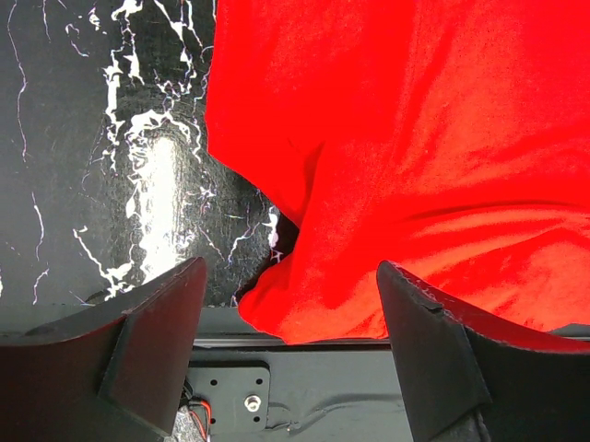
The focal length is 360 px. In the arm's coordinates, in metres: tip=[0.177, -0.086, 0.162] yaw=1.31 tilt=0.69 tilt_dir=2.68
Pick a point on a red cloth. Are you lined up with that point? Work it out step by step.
Red cloth: pixel (415, 131)
Going straight down, the gripper lands at: (262, 211)
Error right in the picture ~ 0.129 m
Error up in the picture ~ 0.068 m
Picture right, in the arm's axes = (cos(yaw), sin(yaw)) = (cos(1.31), sin(1.31)) = (0.258, 0.966)
Picture up, in the arm's axes = (-sin(yaw), cos(yaw)) = (-0.966, 0.258)
Move = error right * picture right + error up * picture up = 0.129 * (0.258, 0.966) + 0.068 * (-0.966, 0.258) = (-0.032, 0.142) m
Goal = tip + move = (0.177, -0.086) + (-0.032, 0.142) = (0.145, 0.056) m
Distance to move = sqrt((-0.032)**2 + 0.142**2) = 0.146 m
Lined up (within 0.02 m)? 0.146 >= 0.02, so no
